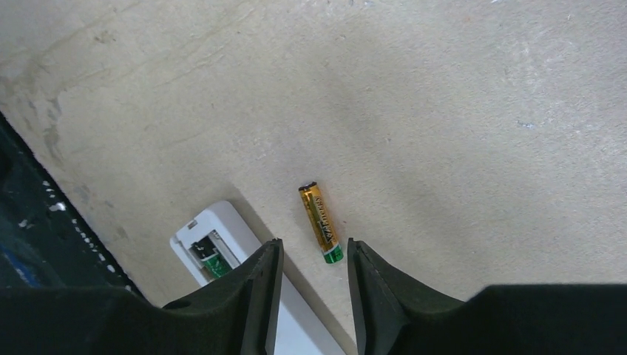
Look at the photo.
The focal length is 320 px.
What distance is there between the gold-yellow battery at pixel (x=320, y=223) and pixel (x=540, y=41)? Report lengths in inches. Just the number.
5.0
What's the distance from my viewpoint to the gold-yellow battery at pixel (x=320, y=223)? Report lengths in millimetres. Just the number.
164
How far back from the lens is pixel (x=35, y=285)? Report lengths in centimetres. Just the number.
22.1
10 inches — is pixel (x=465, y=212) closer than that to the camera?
yes
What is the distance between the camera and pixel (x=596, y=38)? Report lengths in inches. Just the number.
5.2
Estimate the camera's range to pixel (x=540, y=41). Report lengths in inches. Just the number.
5.4
